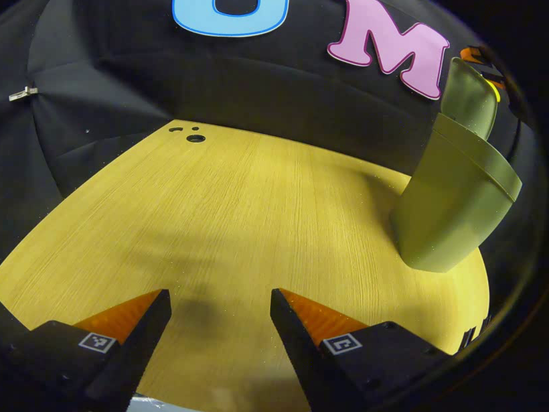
How far away does pixel x=310, y=228 sit from the point where this was shot?
The distance from the camera to pixel x=310, y=228 comes out to 38.4 centimetres.
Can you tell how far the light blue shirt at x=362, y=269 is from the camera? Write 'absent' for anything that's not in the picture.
absent
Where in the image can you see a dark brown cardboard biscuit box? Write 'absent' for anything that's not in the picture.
absent
